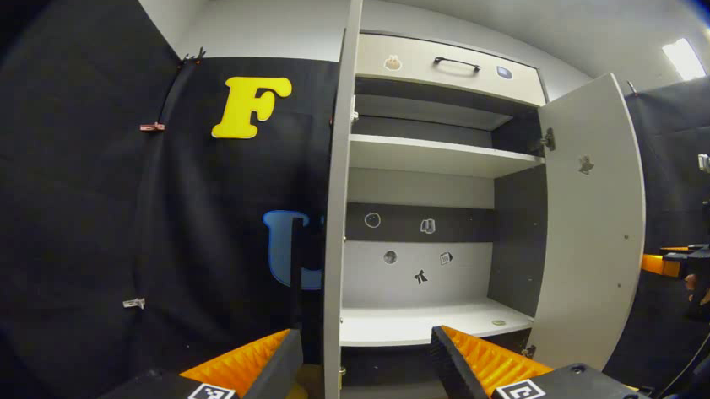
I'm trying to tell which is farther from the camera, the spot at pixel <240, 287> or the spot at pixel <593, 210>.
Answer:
The spot at pixel <240, 287> sits farther back.
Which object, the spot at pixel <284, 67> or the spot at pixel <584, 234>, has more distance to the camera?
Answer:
The spot at pixel <284, 67> is further.
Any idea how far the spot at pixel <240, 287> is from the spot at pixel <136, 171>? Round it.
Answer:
0.60 m or so.
